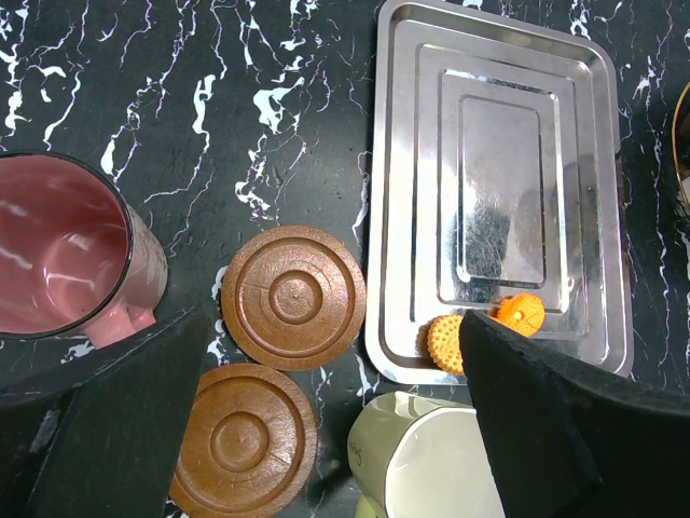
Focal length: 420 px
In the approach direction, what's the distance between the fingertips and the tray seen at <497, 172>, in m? Approximately 0.234 m.
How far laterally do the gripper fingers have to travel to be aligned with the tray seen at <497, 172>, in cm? Probably 14.8 cm right.
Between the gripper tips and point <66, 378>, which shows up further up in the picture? In the picture, the gripper tips appear further up.
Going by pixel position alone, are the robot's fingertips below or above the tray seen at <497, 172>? The robot's fingertips appear below the tray seen at <497, 172> in the image.
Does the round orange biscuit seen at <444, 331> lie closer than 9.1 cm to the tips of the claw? Nope.
